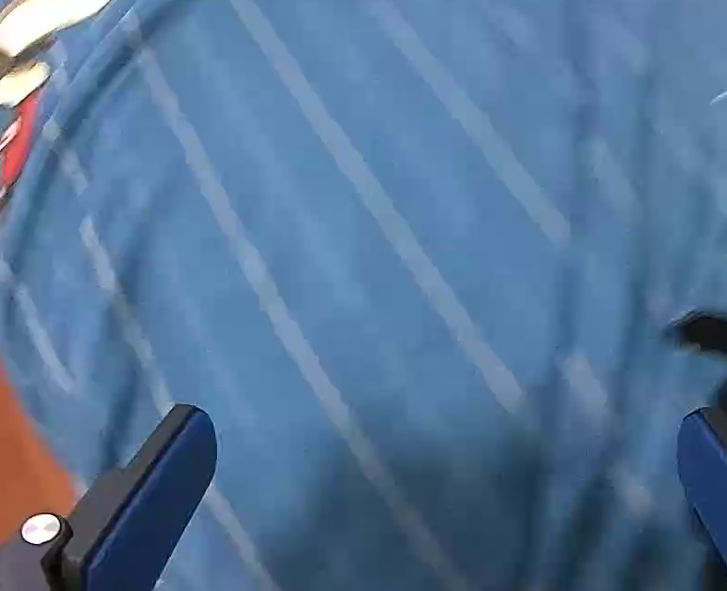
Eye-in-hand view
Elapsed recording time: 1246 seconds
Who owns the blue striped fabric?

Can't tell from the photo.

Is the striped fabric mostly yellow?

No, it isn't.

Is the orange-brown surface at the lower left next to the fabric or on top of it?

Next

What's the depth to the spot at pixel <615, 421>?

Depth: 0.227 m.

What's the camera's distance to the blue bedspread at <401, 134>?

It's 0.259 m away.

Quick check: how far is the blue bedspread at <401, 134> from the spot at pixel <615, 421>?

Estimated: 0.164 m.

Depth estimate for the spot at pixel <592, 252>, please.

Its depth is about 0.244 m.

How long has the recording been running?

1246 seconds

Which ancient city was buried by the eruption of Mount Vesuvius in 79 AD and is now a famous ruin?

Pompeii was buried by the eruption of Mount Vesuvius.

